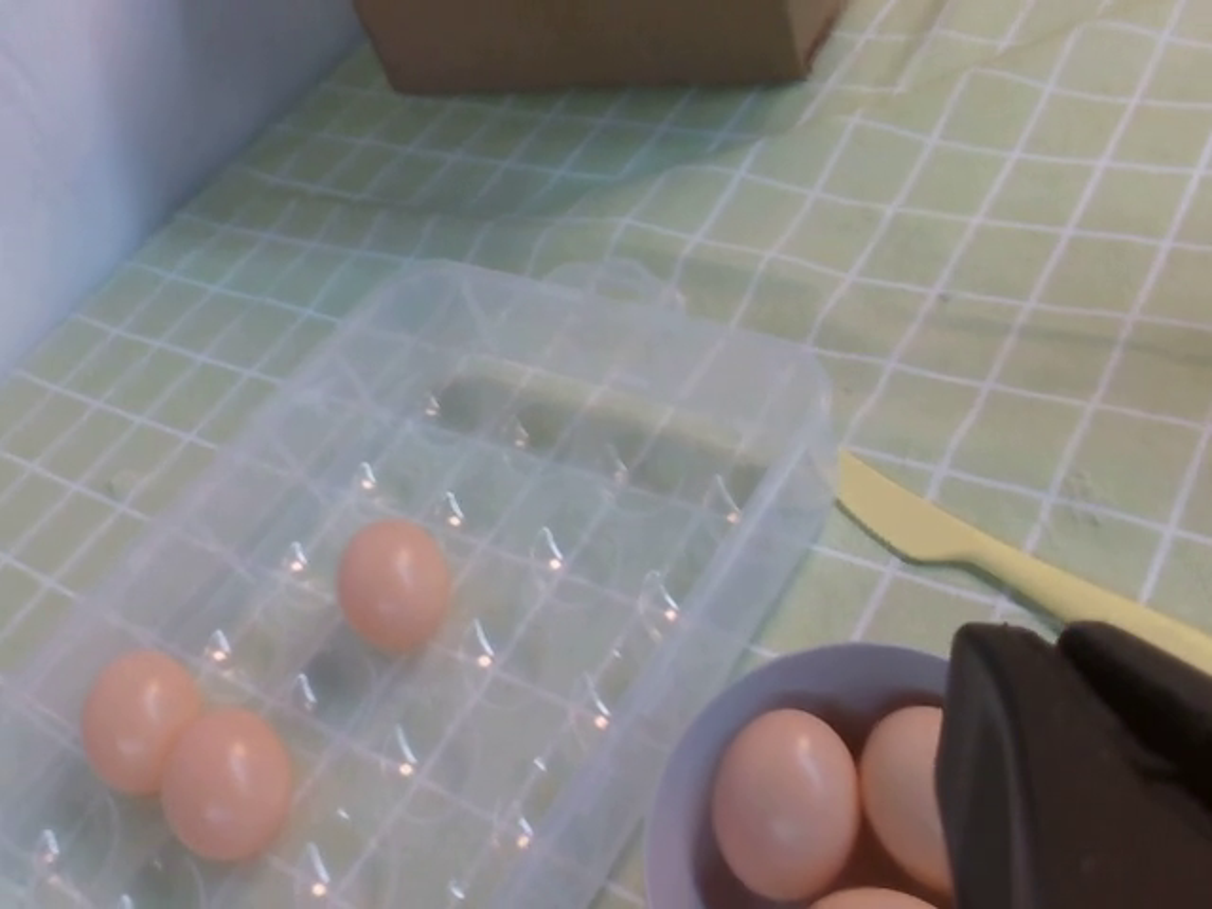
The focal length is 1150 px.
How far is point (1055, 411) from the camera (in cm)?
42.7
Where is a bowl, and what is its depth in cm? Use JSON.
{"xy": [815, 667], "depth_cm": 34.5}
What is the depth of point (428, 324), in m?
0.538
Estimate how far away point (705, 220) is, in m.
0.565
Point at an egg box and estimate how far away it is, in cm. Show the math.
Location: (625, 362)
Edge pixels: (101, 586), (788, 586)
Size in the image = 788 - 101 = 687 px
Physical size ≈ 27.0 cm
Depth = focal length * physical size / size in the image = 1150 * 27.0 / 687 = 45.2 cm
